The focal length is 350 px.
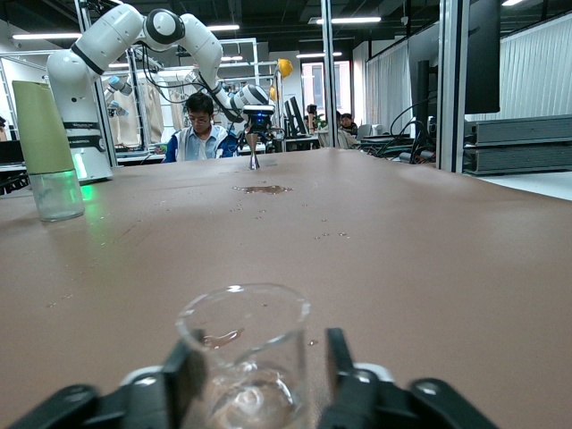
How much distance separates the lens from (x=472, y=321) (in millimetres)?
217

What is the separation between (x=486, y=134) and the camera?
76.2cm

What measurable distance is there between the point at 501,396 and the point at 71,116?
1.233m

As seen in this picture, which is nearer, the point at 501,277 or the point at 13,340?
the point at 13,340

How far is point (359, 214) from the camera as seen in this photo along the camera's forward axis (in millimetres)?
494

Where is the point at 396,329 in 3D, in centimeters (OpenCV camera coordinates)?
(6.8, 7.1, 21.6)

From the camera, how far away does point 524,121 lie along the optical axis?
74.7 centimetres

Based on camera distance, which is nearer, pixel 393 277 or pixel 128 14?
pixel 393 277

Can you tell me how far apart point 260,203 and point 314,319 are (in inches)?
15.81

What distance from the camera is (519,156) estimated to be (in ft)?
2.518

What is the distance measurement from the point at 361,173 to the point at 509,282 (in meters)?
0.632

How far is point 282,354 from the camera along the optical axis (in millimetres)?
202

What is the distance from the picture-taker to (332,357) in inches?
5.40

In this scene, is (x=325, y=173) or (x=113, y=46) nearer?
(x=325, y=173)

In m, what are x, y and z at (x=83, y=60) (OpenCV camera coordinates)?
(-0.626, -0.477, 1.048)

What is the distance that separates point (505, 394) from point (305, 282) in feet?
0.526

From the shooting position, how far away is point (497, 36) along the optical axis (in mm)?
961

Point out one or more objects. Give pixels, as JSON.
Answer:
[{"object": "clear glass", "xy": [243, 353]}]
